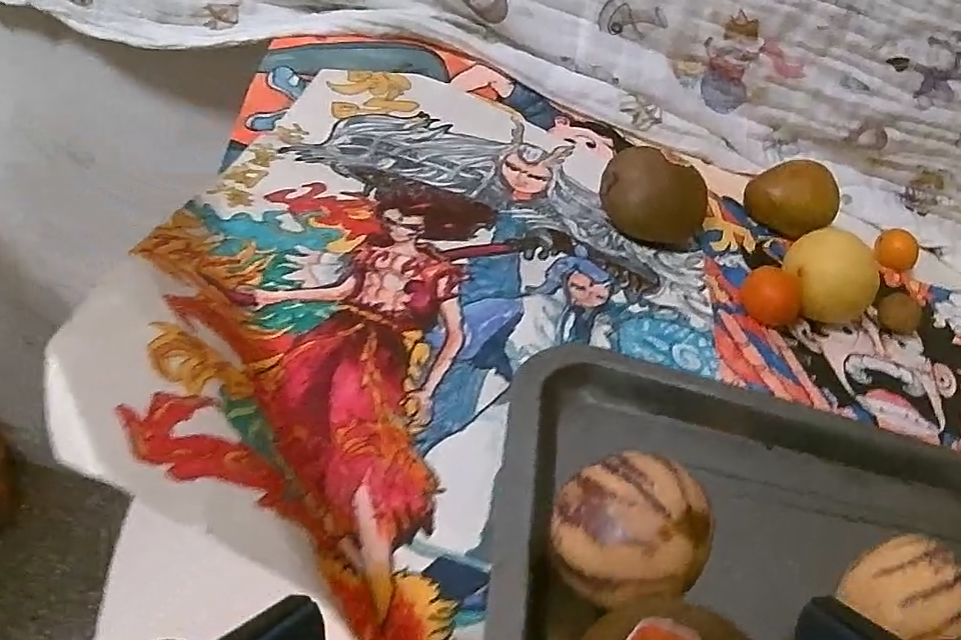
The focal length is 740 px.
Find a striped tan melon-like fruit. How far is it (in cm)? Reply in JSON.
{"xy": [629, 535], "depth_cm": 20.8}
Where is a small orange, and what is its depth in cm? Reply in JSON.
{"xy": [767, 291], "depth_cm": 38.2}
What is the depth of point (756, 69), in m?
0.480
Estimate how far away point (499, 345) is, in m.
0.305
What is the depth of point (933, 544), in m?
0.236
